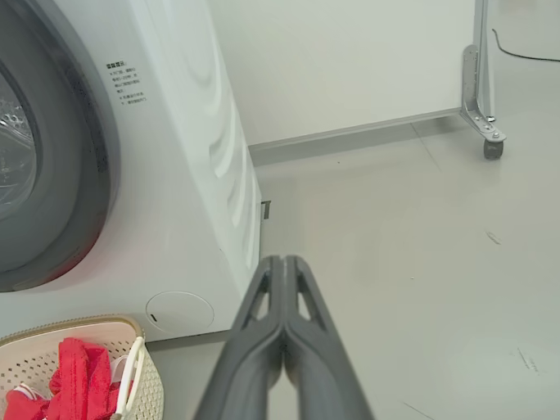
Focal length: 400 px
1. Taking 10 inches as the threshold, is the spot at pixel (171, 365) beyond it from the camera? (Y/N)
Y
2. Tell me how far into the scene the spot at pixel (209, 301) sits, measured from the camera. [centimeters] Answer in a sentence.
Measured from the camera, the spot at pixel (209, 301) is 60.8 centimeters away.
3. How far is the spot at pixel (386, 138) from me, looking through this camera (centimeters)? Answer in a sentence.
The estimated depth of the spot at pixel (386, 138) from the camera is 116.0 centimeters.
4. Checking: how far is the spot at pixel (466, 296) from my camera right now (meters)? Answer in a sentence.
The range from the camera to the spot at pixel (466, 296) is 0.618 meters.
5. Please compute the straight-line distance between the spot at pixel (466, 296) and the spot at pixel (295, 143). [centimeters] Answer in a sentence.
The vector from the spot at pixel (466, 296) to the spot at pixel (295, 143) has a length of 70.3 centimeters.
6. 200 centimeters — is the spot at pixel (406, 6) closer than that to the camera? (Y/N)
Y
